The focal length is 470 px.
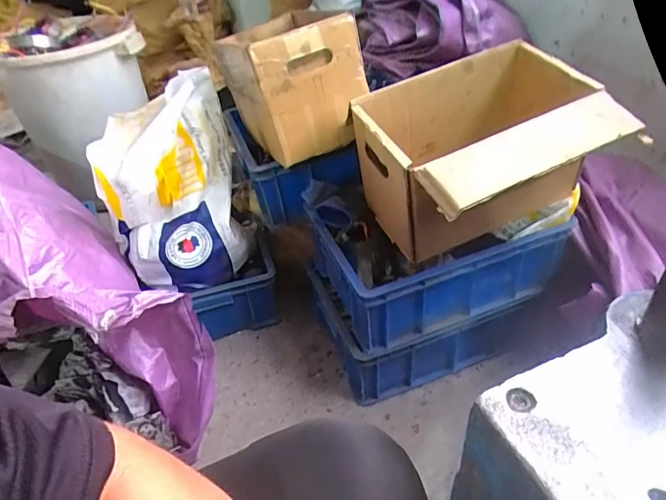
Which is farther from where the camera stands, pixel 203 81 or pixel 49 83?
pixel 49 83

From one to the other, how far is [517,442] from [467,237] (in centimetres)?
46.0

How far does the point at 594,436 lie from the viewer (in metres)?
0.351

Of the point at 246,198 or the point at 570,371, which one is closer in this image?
the point at 570,371

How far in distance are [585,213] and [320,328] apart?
0.546 meters

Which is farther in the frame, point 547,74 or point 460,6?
point 460,6

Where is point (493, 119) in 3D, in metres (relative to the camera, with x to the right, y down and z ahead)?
(0.280, -0.228, 0.828)

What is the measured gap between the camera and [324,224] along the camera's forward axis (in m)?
0.849

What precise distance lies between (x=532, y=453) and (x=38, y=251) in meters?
0.660

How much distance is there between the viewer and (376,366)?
80.8 cm

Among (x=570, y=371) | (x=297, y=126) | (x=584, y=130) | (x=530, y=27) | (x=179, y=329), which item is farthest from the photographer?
(x=530, y=27)

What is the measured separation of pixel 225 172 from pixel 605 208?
0.677m

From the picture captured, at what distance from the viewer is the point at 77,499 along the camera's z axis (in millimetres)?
225

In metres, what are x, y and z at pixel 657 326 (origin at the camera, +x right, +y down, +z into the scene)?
(0.267, 0.063, 0.389)

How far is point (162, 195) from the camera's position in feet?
2.812

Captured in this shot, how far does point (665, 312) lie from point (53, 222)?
2.655 feet

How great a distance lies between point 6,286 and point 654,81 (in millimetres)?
1124

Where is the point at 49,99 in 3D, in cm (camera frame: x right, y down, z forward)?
(-71.5, -37.9, 119.2)

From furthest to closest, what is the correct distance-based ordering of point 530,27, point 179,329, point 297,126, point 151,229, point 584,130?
point 530,27 > point 151,229 > point 297,126 > point 179,329 > point 584,130

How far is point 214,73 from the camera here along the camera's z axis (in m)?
1.561

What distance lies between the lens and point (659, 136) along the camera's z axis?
0.942m

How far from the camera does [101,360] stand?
2.419ft

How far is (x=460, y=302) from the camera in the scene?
796 millimetres
